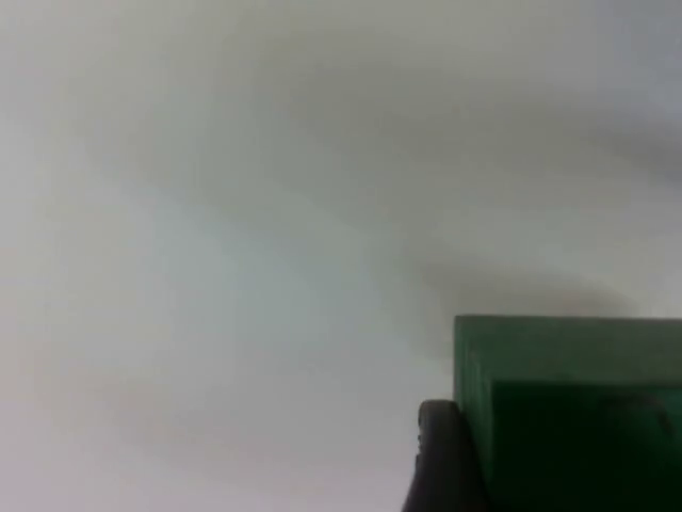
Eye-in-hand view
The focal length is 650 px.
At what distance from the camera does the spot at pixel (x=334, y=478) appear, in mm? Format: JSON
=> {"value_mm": 192}
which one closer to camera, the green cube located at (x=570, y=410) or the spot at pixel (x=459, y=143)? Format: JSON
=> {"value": "green cube located at (x=570, y=410)"}
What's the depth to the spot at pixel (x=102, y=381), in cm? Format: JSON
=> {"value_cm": 20.6}
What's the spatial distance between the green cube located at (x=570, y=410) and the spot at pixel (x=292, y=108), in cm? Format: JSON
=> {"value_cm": 10.3}
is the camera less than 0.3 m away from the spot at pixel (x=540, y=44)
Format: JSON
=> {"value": true}
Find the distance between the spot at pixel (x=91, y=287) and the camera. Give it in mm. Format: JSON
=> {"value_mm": 196}
